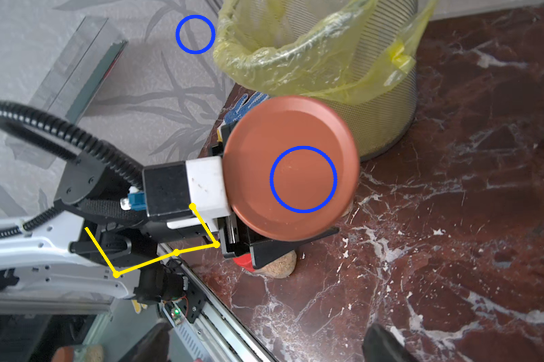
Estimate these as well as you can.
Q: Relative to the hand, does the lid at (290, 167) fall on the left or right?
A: For the lid at (290, 167), it's right.
